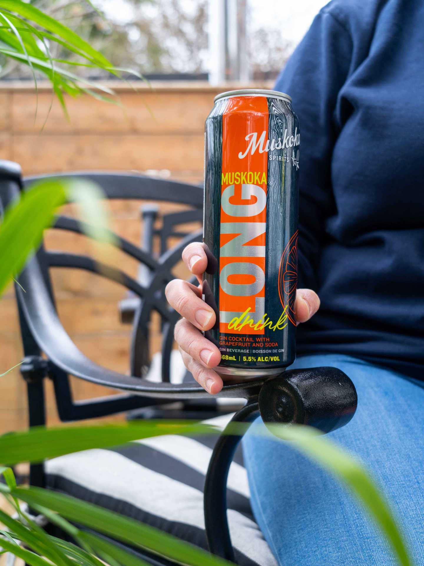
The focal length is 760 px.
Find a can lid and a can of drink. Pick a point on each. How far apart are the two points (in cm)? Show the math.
Can lid: at (253, 94), depth ≈ 53.4 cm
Can of drink: at (252, 231), depth ≈ 51.5 cm
Gap across the image ≈ 9.8 cm
Depth gap = 53.4 − 51.5 = 1.9 cm
Straight-line distance = √(gap across the image² + depth gap²) = √(9.8² + 1.9²) = 10.0 cm
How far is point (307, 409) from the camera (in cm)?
47.8
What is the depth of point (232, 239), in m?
0.520
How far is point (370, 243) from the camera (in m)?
0.721
